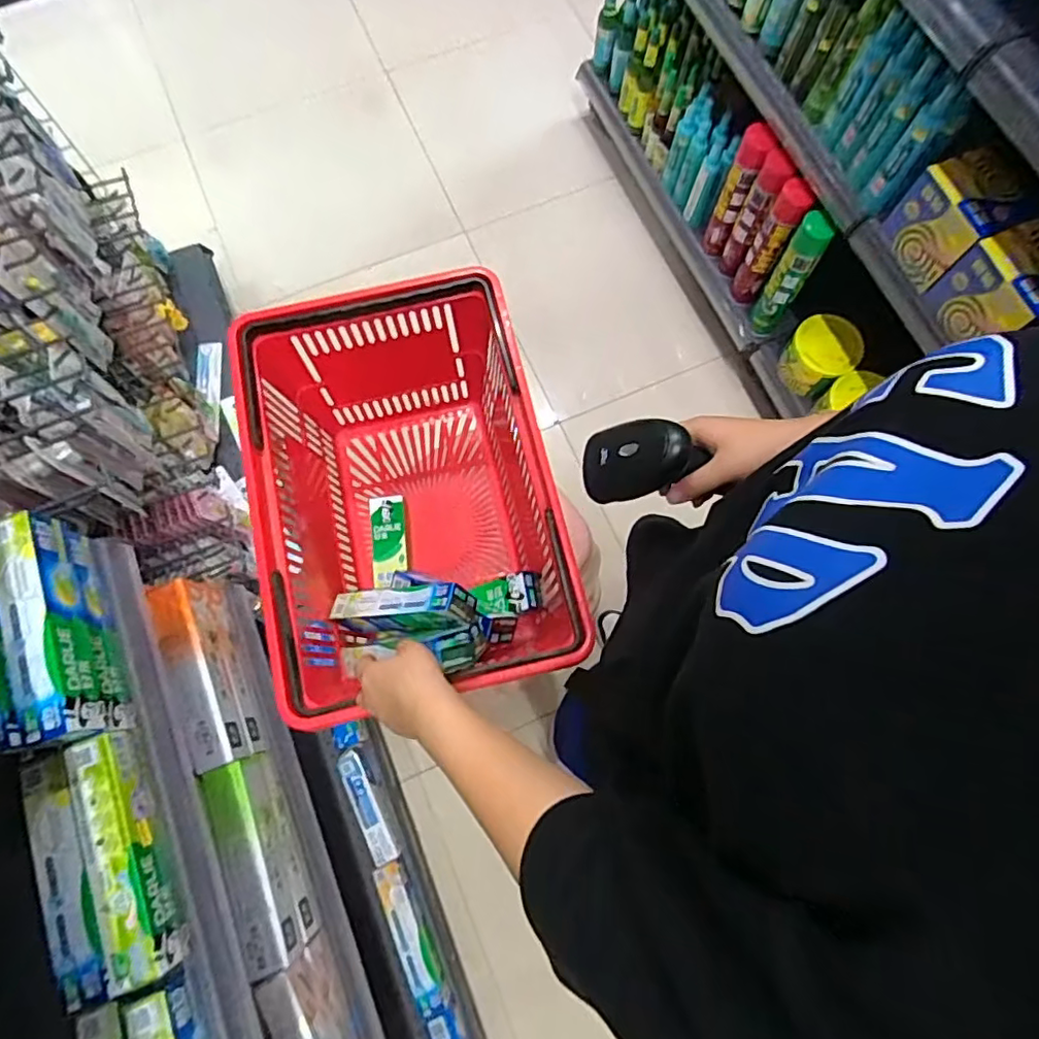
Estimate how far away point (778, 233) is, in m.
1.198
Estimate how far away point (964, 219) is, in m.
0.863
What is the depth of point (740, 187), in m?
1.226
